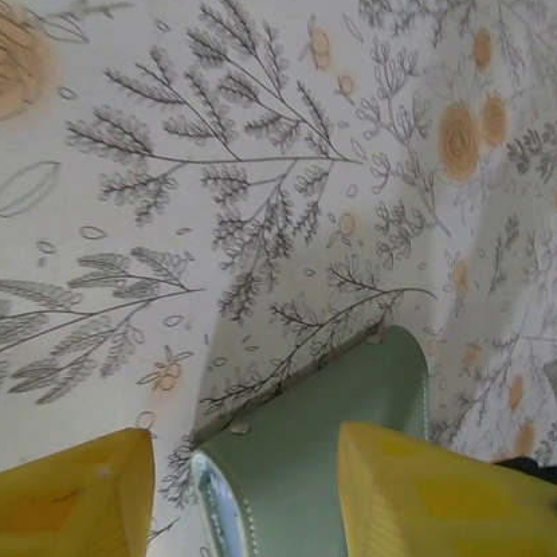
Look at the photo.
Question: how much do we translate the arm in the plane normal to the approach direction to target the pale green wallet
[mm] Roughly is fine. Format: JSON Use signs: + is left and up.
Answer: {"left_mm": -6, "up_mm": -56}

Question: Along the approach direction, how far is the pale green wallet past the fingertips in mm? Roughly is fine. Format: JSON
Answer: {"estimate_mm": 45}

